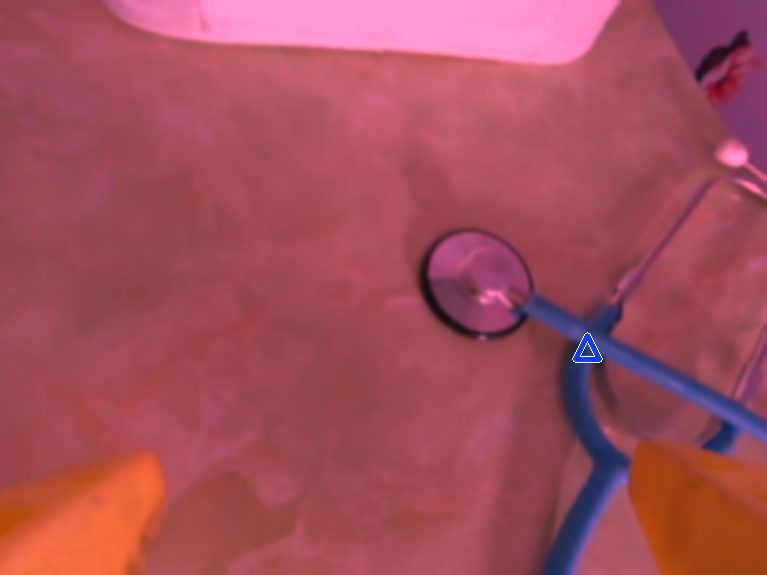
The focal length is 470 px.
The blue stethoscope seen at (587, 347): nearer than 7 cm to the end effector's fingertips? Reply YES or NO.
NO
